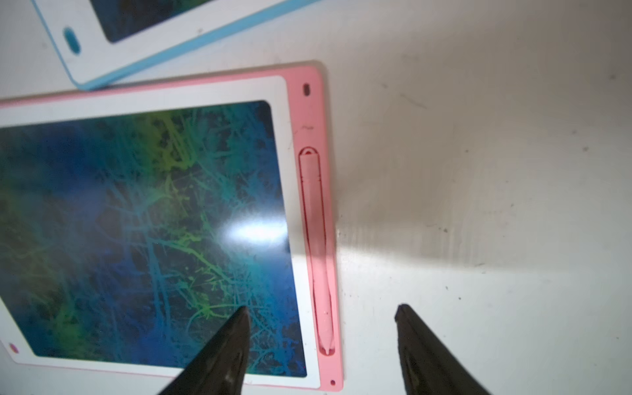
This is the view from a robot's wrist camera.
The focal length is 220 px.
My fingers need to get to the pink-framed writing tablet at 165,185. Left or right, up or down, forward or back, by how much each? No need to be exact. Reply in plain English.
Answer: Estimate: 82 millimeters to the left, 39 millimeters up and 45 millimeters forward.
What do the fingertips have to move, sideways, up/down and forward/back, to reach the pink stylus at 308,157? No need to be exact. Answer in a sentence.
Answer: Go 5 millimeters to the left, 56 millimeters up and 41 millimeters forward.
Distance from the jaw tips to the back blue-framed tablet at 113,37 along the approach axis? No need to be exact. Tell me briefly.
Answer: 55 millimeters in the pointing direction.
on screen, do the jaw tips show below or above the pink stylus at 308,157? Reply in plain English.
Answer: In the image, the jaw tips are below the pink stylus at 308,157.
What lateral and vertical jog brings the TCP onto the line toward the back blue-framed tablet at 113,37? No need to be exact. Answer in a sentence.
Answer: It needs 93 millimeters to the left and 103 millimeters up.
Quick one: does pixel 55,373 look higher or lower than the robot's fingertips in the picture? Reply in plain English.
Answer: In the picture, pixel 55,373 appears lower than the robot's fingertips.
